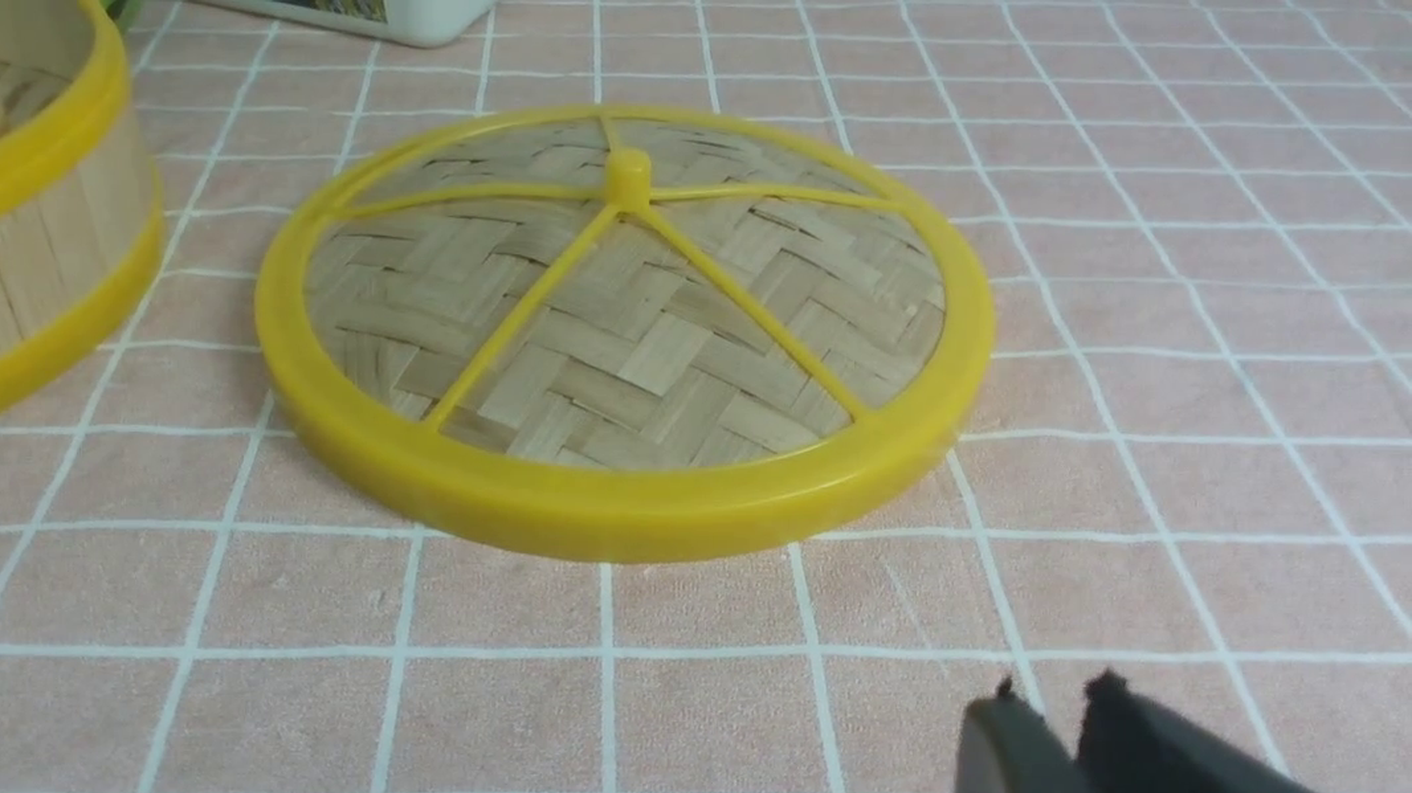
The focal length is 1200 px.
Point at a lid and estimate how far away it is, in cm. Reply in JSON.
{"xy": [624, 332], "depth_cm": 32.8}
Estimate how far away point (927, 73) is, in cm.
52.0
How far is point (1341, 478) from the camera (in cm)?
33.1
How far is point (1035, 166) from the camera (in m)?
0.460
